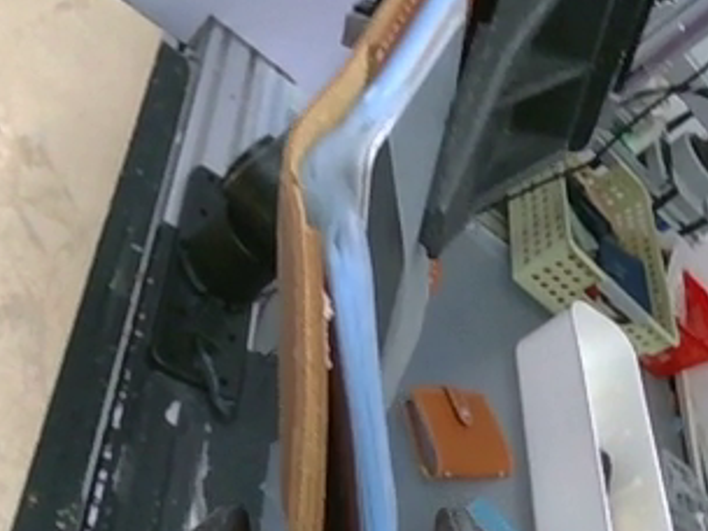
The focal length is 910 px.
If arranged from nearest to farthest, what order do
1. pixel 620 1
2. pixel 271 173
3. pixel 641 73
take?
1. pixel 620 1
2. pixel 271 173
3. pixel 641 73

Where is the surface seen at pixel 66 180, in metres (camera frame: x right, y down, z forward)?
(-0.196, -0.056, 0.640)

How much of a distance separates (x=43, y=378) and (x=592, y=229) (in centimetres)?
73.4

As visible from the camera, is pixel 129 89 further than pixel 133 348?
Yes

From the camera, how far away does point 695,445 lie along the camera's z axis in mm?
3027

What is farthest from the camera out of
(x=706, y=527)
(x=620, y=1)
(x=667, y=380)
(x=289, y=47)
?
(x=667, y=380)

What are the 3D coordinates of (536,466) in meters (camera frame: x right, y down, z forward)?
(0.166, 0.183, 0.803)

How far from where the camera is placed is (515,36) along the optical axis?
19.5 cm

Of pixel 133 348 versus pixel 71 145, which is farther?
pixel 71 145

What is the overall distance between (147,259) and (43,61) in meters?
0.169

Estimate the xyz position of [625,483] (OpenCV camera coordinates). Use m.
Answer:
(0.257, 0.206, 0.831)

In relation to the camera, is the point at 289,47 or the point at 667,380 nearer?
the point at 289,47

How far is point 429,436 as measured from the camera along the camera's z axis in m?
0.716

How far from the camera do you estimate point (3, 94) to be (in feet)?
2.117

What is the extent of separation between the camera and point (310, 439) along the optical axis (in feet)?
0.361

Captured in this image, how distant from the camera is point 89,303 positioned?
0.594m

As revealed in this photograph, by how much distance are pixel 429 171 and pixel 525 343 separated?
29.19 inches

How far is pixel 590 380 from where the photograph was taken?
2.911 ft

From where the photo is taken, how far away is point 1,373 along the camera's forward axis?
520 millimetres

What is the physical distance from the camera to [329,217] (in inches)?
4.64

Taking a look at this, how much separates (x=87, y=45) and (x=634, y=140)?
1.002 metres

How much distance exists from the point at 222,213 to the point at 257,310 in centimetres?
8.9

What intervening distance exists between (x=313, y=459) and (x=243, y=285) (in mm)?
539
